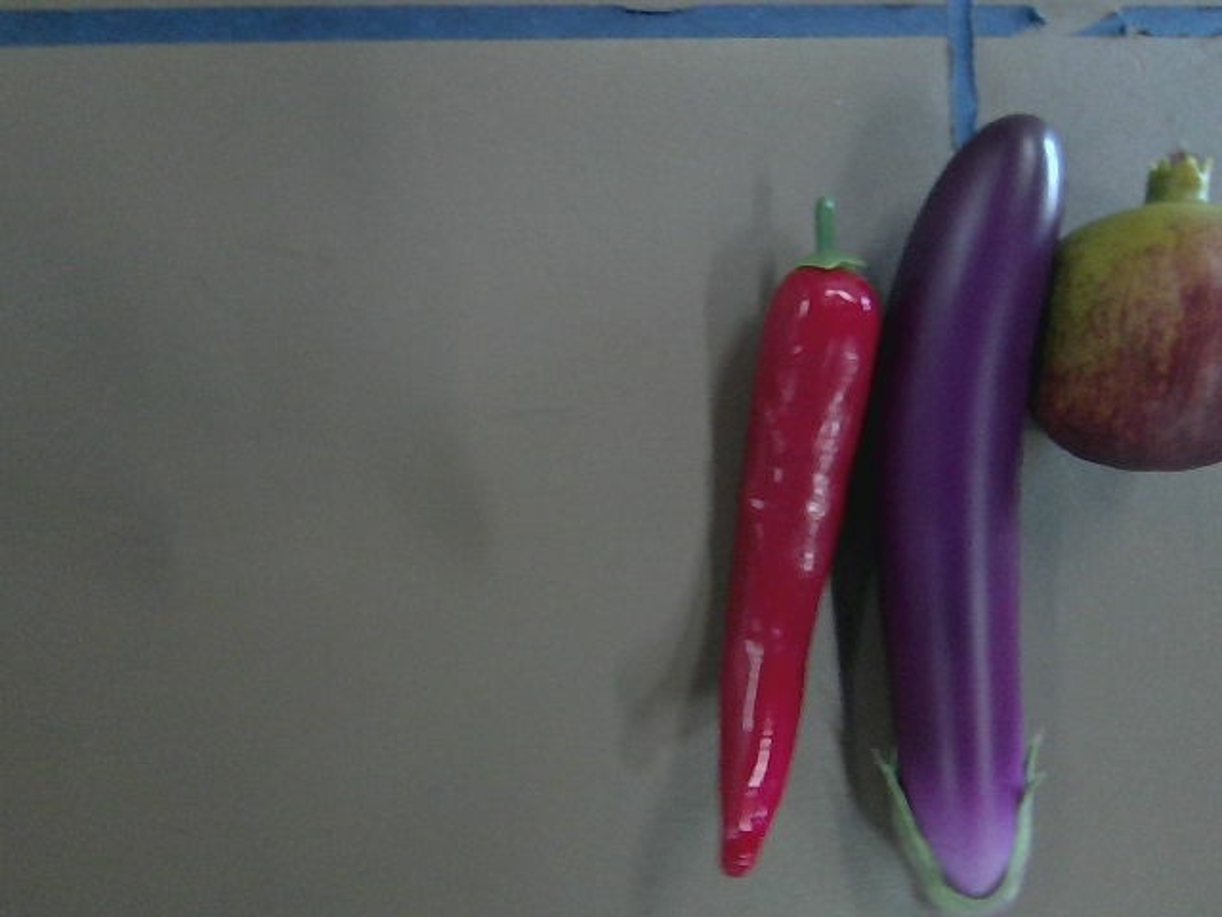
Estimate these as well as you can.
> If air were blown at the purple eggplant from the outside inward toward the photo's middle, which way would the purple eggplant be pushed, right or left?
Left
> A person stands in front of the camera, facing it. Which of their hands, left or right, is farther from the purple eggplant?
Right
